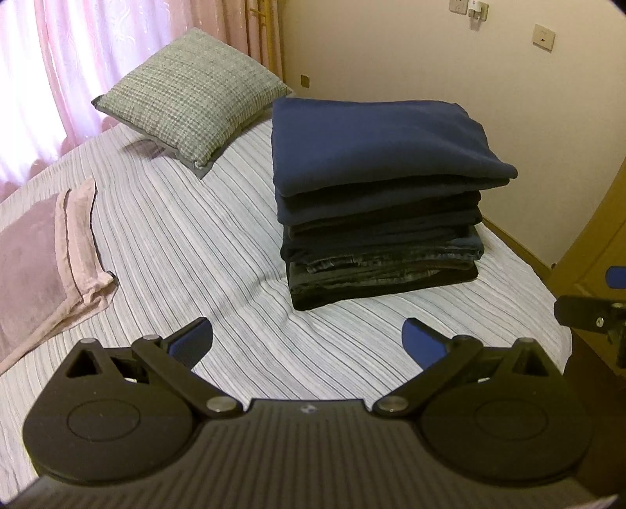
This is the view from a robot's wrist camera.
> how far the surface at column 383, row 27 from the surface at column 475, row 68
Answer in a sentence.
They're about 0.507 m apart.
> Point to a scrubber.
I can't spot any scrubber.
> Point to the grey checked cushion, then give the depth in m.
column 192, row 94, 0.596 m
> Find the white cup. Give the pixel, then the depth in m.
This image doesn't seem to have a white cup in it.
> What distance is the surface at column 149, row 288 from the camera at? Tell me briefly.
Looks like 0.493 m.
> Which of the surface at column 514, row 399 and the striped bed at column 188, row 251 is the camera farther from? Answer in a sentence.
That would be the striped bed at column 188, row 251.
